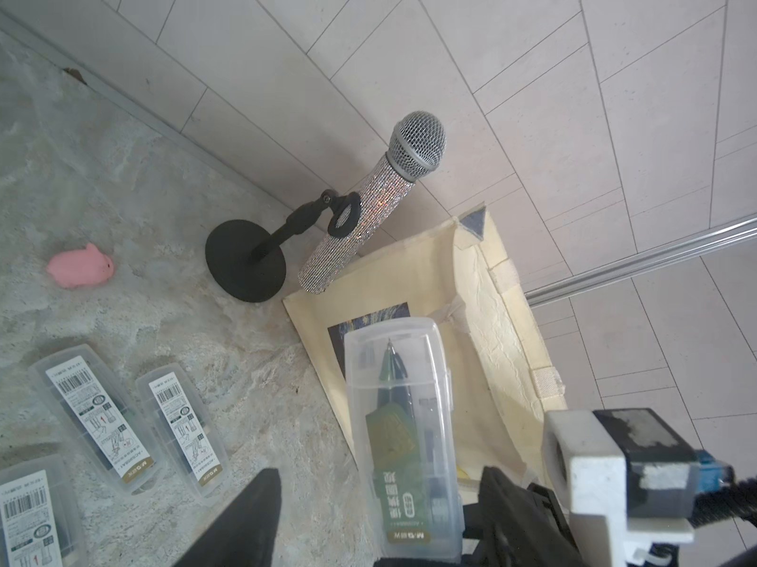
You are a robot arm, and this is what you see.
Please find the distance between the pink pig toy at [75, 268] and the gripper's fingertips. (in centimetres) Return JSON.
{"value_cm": 34.3}
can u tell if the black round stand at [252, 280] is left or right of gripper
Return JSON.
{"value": "left"}
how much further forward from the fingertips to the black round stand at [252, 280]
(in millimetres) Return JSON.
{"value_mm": 330}
